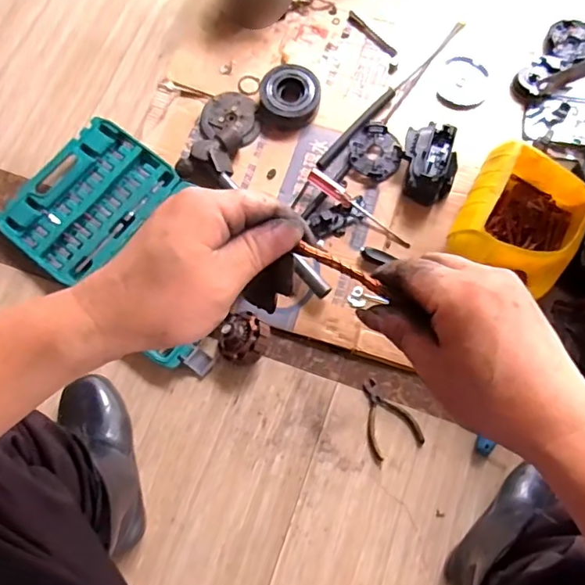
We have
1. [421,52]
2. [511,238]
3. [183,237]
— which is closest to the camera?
[183,237]

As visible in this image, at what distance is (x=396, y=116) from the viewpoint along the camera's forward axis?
906mm

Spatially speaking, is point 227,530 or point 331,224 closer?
point 227,530

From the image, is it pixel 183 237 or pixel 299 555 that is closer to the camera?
pixel 183 237

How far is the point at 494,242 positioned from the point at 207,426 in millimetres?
501

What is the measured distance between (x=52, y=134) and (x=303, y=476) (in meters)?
0.739

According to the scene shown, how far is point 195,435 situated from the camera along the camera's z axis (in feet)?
2.538

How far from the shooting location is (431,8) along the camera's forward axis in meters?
1.007

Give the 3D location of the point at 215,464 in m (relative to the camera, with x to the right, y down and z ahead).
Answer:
(-0.113, 0.255, 0.759)

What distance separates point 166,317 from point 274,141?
0.715 metres

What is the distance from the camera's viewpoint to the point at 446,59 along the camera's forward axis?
95.1 cm

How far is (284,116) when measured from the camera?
2.976ft

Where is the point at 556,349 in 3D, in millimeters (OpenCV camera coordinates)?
(131, 29, 249)

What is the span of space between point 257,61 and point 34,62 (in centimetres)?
42.3

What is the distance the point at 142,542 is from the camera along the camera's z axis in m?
0.725

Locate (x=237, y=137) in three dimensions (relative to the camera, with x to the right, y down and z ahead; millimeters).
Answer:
(-92, -260, 875)

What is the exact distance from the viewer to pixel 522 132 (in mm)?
911

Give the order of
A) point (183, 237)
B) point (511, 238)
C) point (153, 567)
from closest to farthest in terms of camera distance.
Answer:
point (183, 237) → point (153, 567) → point (511, 238)

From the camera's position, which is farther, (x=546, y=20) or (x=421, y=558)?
(x=546, y=20)

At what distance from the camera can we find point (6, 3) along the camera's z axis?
104.6 centimetres

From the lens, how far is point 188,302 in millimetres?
258

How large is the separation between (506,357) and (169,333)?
0.539 feet

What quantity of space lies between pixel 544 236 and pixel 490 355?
66.9 centimetres
